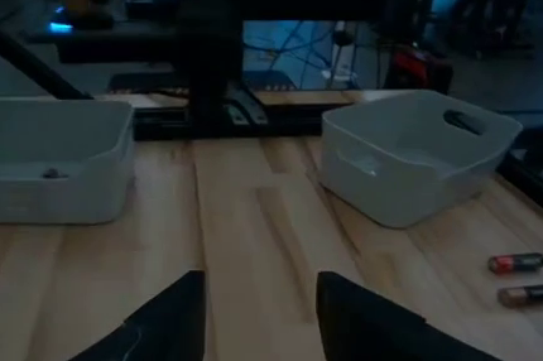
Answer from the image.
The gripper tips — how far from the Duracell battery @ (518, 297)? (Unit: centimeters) 33cm
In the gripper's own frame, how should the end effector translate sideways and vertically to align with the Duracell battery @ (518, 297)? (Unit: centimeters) right by 24cm, down by 12cm
